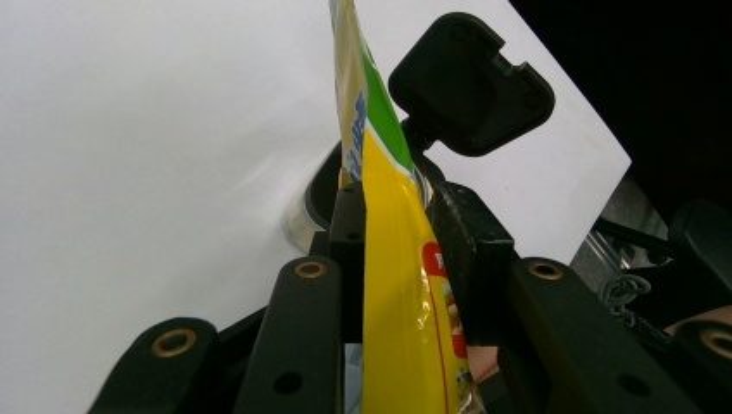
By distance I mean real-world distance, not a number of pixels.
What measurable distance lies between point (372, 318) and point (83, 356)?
0.715ft

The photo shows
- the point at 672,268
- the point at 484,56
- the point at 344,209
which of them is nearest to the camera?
the point at 344,209

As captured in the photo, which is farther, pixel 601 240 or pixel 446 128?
pixel 601 240

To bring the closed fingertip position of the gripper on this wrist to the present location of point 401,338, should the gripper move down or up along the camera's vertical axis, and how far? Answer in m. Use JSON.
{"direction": "down", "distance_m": 0.018}

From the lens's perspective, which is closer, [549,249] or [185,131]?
[185,131]

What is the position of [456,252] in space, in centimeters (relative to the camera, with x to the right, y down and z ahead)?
(2.1, 1.1, 8.6)

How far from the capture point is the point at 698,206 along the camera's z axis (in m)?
0.389

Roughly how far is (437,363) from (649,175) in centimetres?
142.0

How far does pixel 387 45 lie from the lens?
0.351 meters

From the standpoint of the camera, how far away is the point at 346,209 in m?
0.095

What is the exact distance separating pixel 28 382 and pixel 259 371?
22.9 centimetres

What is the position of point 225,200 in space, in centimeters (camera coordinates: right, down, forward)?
(-9.6, -0.4, 25.9)

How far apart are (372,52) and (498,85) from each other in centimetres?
19.0

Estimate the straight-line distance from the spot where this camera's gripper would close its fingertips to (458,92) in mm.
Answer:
113

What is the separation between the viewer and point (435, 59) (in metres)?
0.186

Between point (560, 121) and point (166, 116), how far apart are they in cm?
39.8

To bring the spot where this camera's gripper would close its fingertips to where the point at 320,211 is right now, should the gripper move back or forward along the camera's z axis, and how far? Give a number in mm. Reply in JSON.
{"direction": "forward", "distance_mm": 93}

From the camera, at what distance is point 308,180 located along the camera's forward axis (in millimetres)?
286

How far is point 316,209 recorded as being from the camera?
205mm

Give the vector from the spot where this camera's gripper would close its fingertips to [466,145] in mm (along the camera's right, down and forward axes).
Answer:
(51, -43, 110)

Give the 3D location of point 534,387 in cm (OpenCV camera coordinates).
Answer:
(2.9, 3.1, 6.3)

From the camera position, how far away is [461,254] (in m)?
0.083

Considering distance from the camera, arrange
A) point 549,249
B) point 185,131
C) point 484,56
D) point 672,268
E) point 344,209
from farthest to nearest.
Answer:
point 672,268 → point 549,249 → point 185,131 → point 484,56 → point 344,209

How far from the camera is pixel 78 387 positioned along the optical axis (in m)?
0.203

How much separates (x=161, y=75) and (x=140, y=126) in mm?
42

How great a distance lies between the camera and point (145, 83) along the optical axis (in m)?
0.257

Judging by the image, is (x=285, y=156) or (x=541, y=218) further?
(x=541, y=218)
